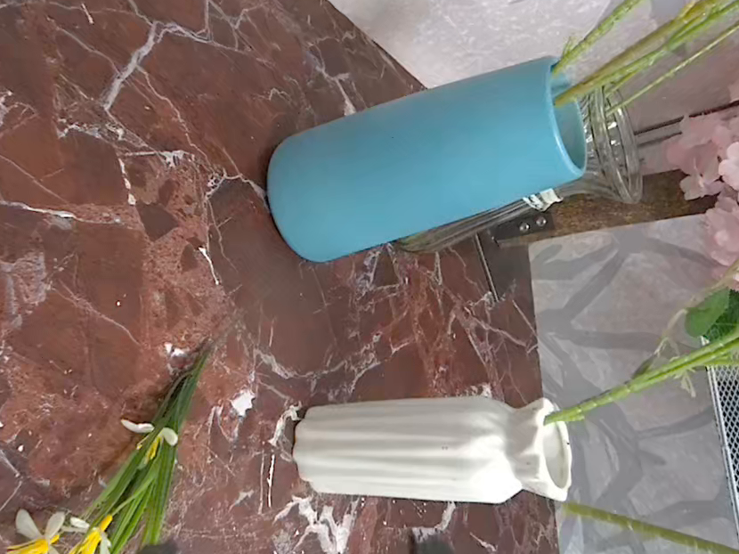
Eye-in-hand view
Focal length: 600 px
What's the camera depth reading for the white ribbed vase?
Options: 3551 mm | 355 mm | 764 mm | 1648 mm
355 mm
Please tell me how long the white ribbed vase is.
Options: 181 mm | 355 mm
181 mm
